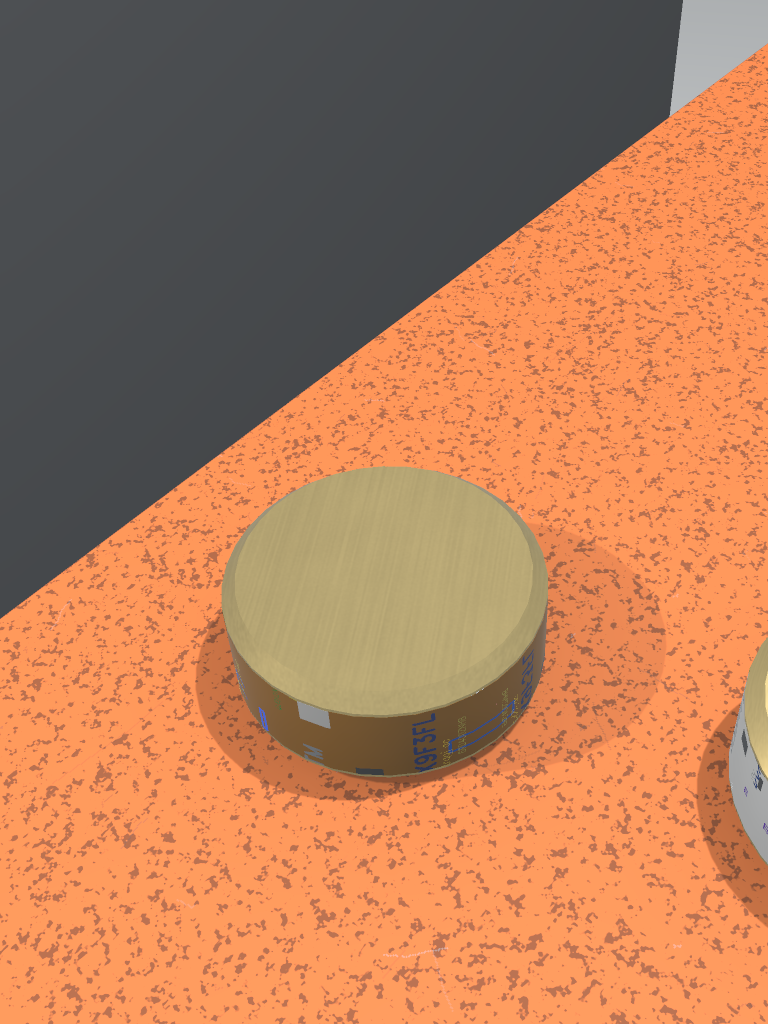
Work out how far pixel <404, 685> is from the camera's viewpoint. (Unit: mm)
304 millimeters
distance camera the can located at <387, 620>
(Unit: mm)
318 millimeters
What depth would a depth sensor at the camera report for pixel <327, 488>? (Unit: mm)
352 millimeters
